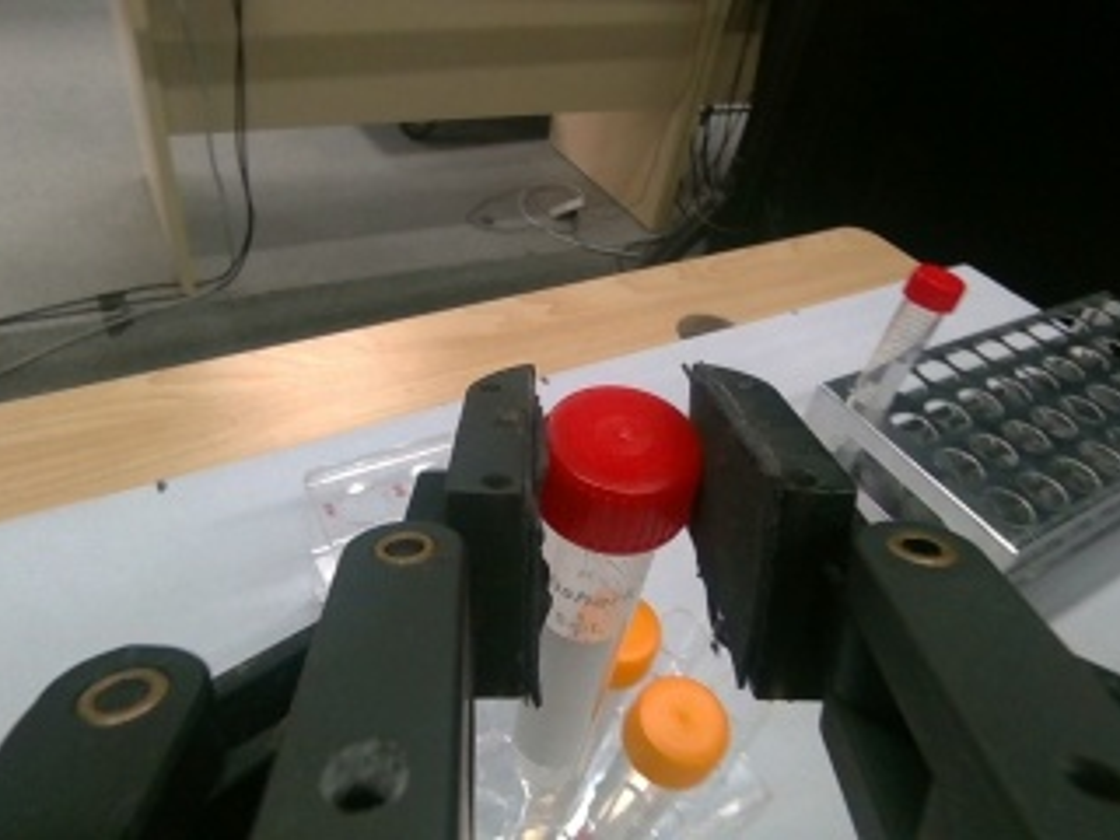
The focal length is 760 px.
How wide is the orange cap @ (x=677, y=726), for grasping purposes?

around 0.023 m

